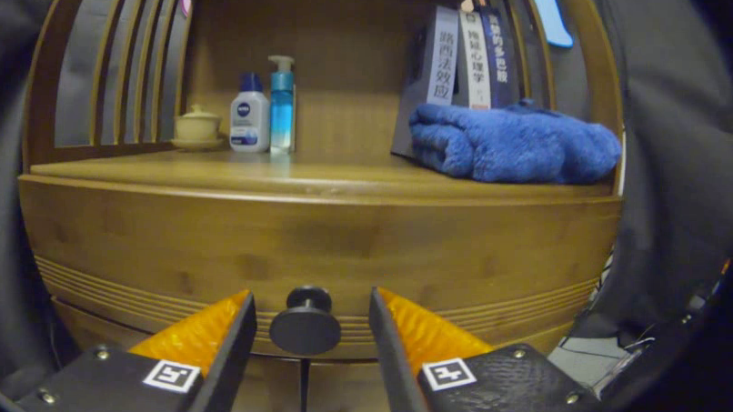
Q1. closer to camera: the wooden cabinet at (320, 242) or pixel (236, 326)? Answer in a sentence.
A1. The wooden cabinet at (320, 242) and pixel (236, 326) differ in depth, and the closer of them is pixel (236, 326).

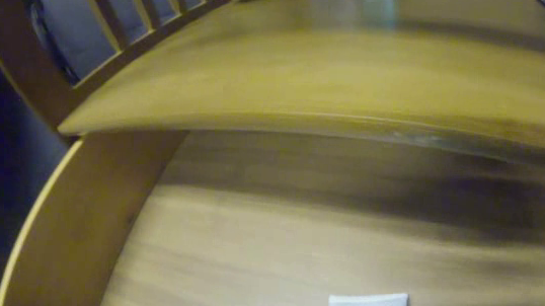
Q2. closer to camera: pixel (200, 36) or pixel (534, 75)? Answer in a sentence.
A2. Pixel (200, 36) and pixel (534, 75) differ in depth, and the closer of them is pixel (534, 75).

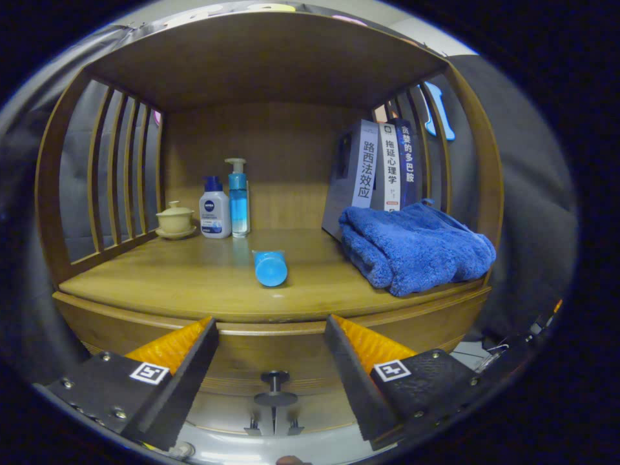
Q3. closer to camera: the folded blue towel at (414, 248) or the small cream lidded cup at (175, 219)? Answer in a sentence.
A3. The folded blue towel at (414, 248) and the small cream lidded cup at (175, 219) differ in depth, and the closer of them is the folded blue towel.

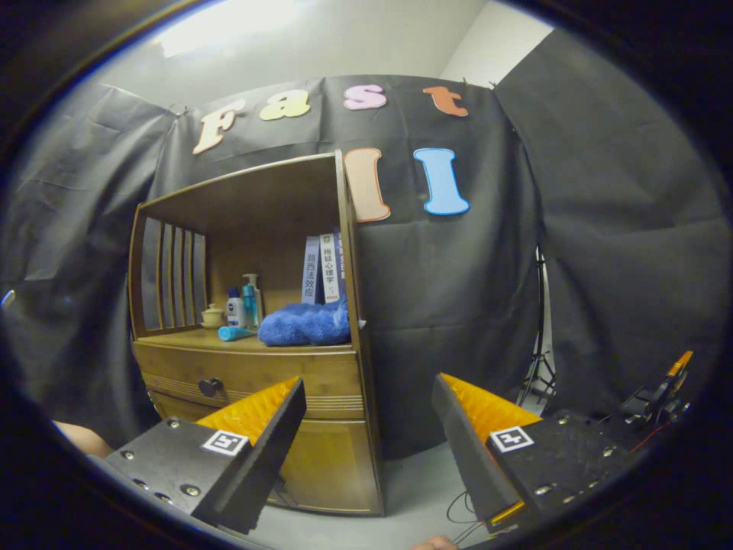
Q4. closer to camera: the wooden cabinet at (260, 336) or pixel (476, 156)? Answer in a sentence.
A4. The wooden cabinet at (260, 336) and pixel (476, 156) differ in depth, and the closer of them is the wooden cabinet at (260, 336).

